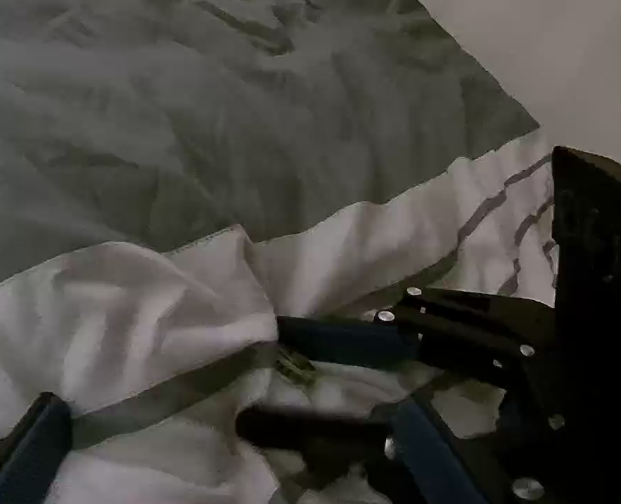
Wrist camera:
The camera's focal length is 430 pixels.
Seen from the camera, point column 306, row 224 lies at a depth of 20 centimeters.
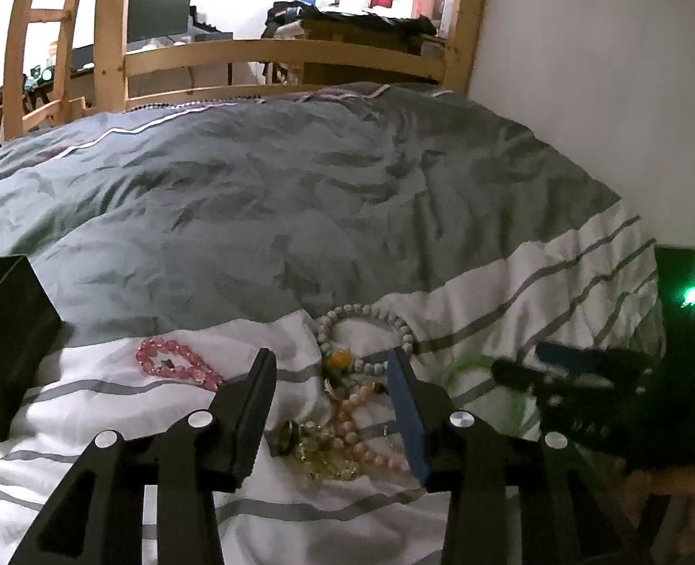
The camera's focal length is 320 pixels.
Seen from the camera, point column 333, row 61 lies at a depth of 80 centimeters.
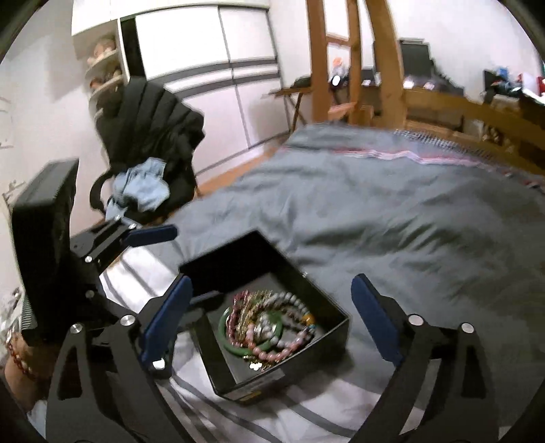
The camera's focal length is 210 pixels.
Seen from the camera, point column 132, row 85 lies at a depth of 87 centimeters.
